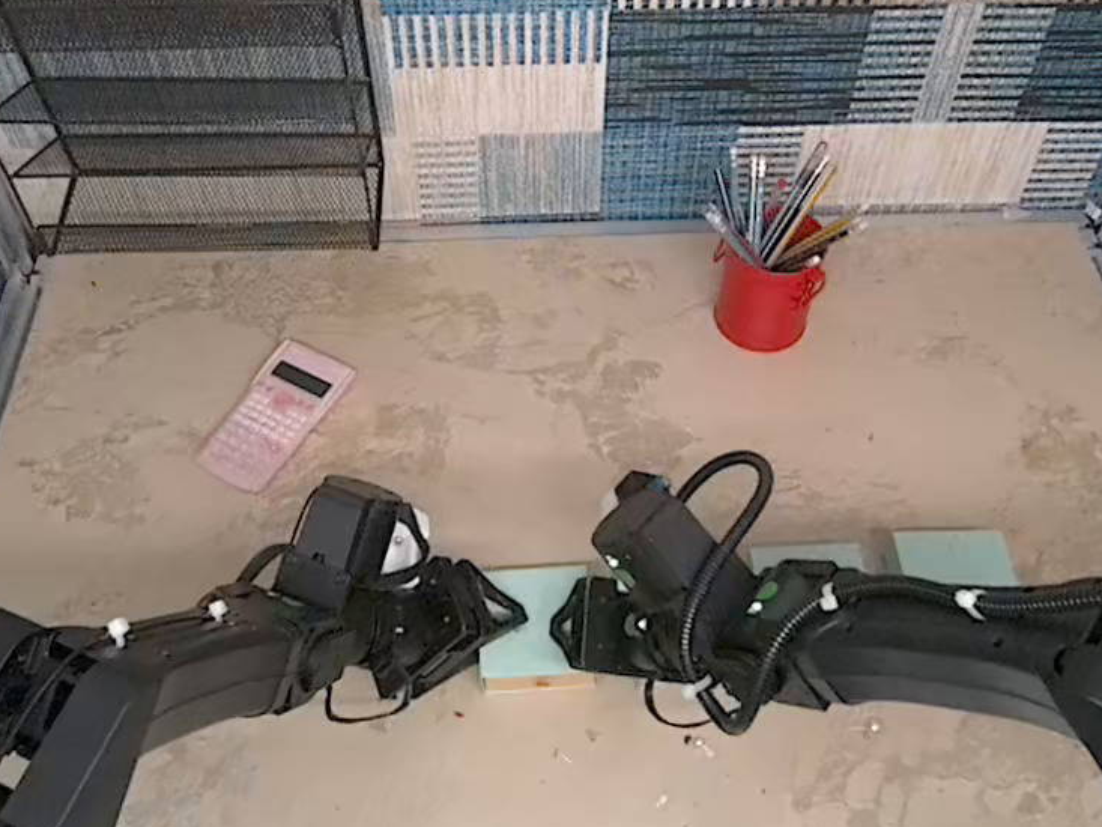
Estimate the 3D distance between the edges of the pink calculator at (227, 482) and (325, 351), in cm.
15.6
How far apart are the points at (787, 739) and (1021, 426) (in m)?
0.393
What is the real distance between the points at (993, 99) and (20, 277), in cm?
105.1
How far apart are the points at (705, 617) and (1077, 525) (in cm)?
48.4
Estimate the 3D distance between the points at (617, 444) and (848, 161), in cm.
41.9
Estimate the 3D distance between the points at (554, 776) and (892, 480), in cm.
40.6
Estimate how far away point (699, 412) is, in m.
1.084
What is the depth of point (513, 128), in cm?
117.5
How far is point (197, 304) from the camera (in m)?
1.176
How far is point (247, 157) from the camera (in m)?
1.183
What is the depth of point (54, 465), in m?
1.052
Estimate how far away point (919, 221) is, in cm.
126.7
